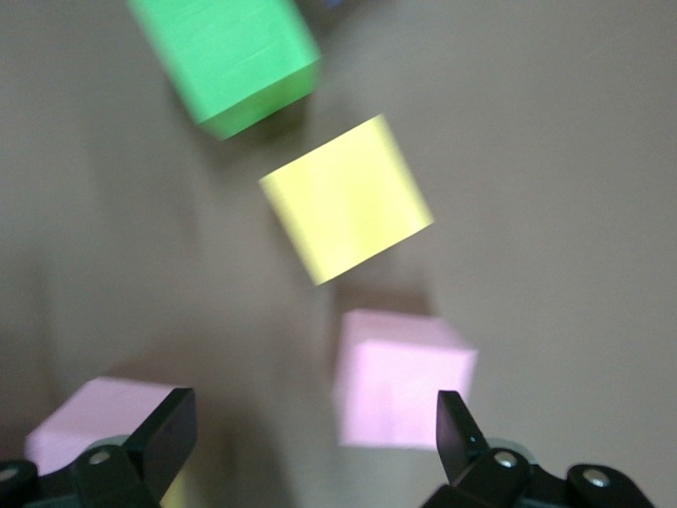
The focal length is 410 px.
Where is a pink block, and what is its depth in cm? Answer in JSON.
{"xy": [398, 359], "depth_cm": 21.4}
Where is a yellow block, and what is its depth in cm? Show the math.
Location: (346, 200)
Endpoints: (320, 147), (376, 253)
Apparent size = √((376 − 320)² + (253 − 147)²) = 120 px
Actual size ≈ 5.8 cm
Depth = focal length × actual size / apparent size = 410 × 5.8 / 120 = 19.8 cm
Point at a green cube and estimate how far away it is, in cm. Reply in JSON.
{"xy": [240, 58], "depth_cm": 18.8}
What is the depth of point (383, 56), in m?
0.250
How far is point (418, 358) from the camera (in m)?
0.216
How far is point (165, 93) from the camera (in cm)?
24.2
